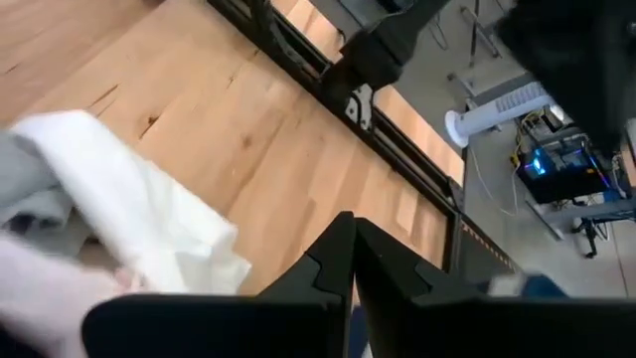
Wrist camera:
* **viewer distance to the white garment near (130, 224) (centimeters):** 24.8
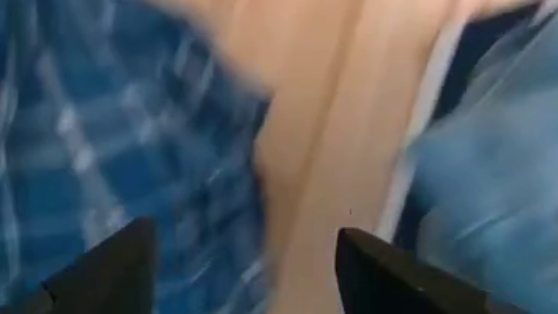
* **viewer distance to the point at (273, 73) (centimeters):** 36.6
